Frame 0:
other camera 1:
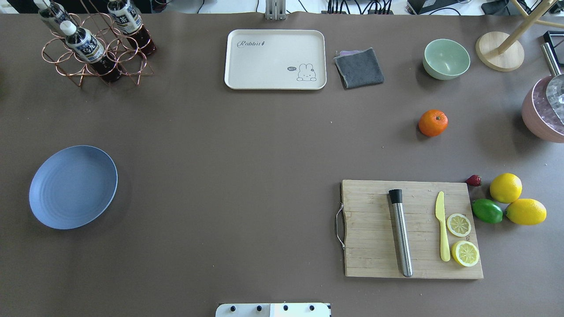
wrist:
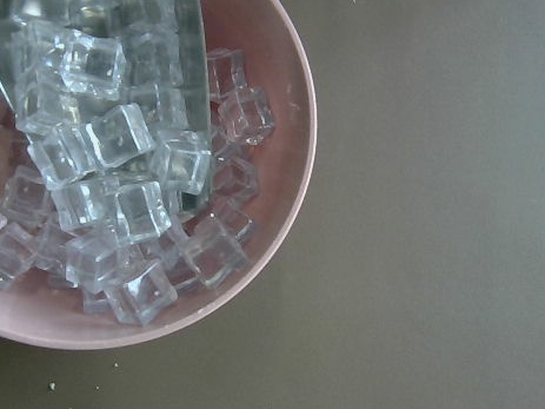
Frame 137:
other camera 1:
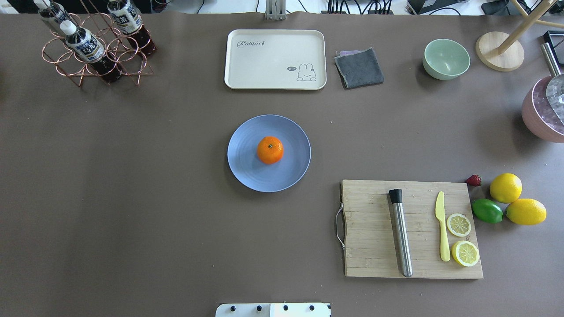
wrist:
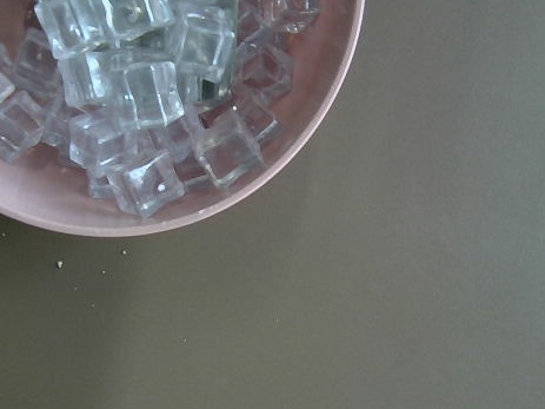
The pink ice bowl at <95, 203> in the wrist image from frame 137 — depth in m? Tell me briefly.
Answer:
Looks like 0.244 metres.
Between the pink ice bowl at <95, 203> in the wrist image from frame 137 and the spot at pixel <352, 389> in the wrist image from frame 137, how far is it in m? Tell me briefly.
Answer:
It comes to 0.184 metres.
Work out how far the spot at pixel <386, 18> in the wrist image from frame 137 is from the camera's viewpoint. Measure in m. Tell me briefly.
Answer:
0.312 metres, roughly.
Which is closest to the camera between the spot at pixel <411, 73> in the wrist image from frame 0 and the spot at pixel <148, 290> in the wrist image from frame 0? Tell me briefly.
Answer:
The spot at pixel <148, 290> in the wrist image from frame 0, I think.
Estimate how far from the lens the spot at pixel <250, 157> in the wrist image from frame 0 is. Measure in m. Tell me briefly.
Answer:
That's 0.301 metres.
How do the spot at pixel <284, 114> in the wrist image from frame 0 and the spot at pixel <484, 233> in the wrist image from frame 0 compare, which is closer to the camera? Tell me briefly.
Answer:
The spot at pixel <284, 114> in the wrist image from frame 0 is closer.
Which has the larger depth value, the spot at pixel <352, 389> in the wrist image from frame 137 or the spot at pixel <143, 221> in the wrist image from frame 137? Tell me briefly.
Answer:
My answer is the spot at pixel <352, 389> in the wrist image from frame 137.
